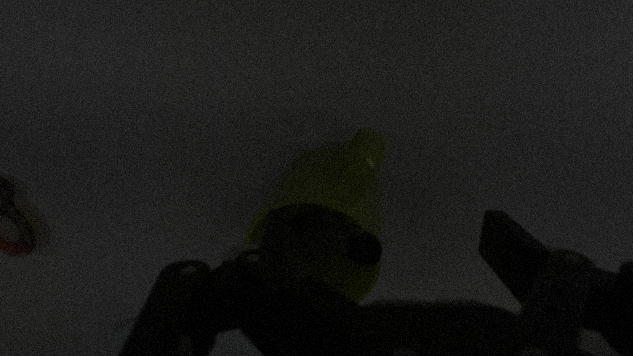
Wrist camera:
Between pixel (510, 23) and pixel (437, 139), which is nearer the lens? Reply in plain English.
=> Pixel (510, 23) is closer to the camera.
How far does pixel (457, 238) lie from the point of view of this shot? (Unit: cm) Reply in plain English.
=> It's roughly 31.1 centimetres from the lens.
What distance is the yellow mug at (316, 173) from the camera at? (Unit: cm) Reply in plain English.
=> Looks like 24.2 centimetres.
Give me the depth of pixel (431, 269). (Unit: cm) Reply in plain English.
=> Approximately 32.8 centimetres.
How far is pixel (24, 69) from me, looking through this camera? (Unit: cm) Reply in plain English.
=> Its depth is about 30.8 centimetres.
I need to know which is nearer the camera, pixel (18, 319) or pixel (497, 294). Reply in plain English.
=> Closer: pixel (497, 294)
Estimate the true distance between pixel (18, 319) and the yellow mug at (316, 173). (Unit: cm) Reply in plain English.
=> It's about 46.9 centimetres.
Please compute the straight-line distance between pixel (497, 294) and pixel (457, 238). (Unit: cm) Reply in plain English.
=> About 7.0 centimetres apart.
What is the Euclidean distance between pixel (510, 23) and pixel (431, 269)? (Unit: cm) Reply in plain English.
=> Just about 20.6 centimetres.
